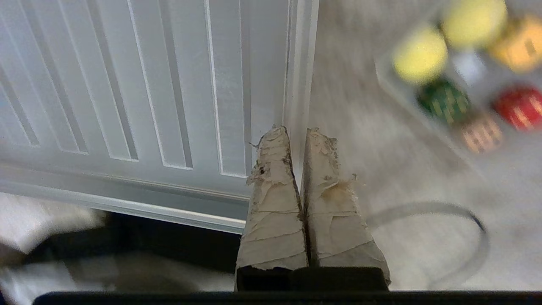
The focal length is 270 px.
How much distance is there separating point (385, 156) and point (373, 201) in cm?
9.6

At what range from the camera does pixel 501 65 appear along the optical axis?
1.166ft

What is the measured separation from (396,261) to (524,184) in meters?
0.268

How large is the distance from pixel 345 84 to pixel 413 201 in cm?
25.6

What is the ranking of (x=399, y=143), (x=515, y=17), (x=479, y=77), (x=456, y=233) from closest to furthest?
(x=515, y=17)
(x=479, y=77)
(x=399, y=143)
(x=456, y=233)

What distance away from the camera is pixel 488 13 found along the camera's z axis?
12.19 inches

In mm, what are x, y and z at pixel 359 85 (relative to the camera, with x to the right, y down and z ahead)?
(131, -102, 403)

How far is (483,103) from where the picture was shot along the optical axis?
15.36 inches

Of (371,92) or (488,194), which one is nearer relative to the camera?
(371,92)

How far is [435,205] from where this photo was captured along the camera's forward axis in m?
0.492

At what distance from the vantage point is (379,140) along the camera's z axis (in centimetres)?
44.4

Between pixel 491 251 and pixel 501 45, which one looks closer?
pixel 501 45

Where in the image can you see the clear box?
(402, 100)

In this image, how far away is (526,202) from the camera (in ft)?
1.535

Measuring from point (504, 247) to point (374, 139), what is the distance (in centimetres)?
35.7

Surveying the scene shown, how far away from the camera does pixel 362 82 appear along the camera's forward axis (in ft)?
1.316

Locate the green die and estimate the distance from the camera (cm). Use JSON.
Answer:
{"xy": [443, 101], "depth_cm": 39.3}

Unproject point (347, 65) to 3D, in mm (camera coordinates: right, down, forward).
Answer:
(108, -128, 390)
